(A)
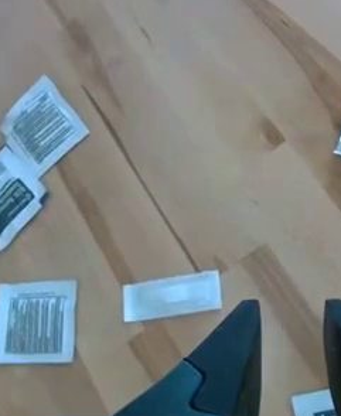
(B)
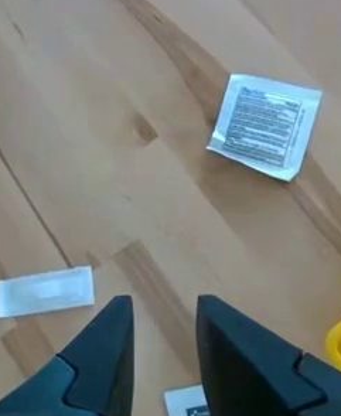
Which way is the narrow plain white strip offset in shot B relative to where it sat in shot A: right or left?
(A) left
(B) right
A
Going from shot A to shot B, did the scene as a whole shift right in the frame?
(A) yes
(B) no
B
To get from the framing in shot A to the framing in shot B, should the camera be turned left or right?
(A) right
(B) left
A
